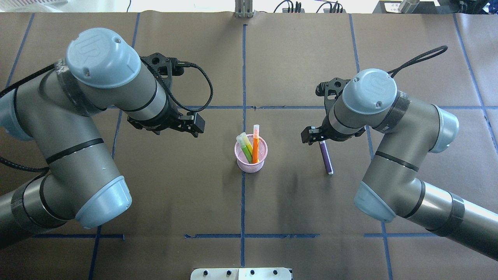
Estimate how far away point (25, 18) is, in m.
1.02
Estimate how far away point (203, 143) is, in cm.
85.2
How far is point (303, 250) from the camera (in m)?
0.74
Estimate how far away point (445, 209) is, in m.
0.45
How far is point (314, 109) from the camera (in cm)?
89.4
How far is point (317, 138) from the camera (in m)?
0.69
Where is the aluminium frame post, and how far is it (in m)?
(243, 8), 0.992 m
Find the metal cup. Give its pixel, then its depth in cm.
(406, 6), 107.2 cm
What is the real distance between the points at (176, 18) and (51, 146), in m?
0.82
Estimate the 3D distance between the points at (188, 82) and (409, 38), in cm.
82.2
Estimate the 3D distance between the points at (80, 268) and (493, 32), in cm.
157.6
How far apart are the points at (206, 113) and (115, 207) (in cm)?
54.8
